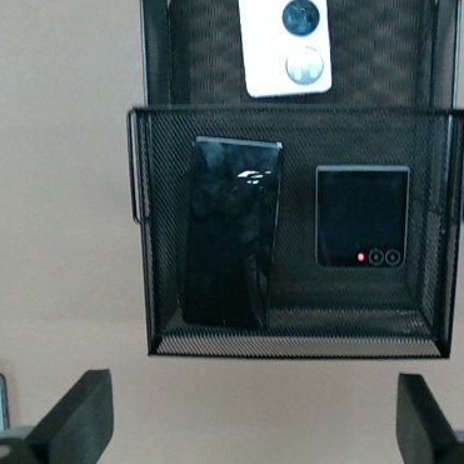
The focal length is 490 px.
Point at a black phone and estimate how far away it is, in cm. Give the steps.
Location: (235, 174)
Edges: (225, 326), (238, 140)
Size in the image = sqrt((238 - 225)**2 + (326 - 140)**2) = 186 px
Real size ~ 15.5 cm
Depth = focal length * real size / size in the image = 490 * 15.5 / 186 = 40.8 cm
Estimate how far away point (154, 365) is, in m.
0.561
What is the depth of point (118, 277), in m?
0.540
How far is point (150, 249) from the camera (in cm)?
39.1
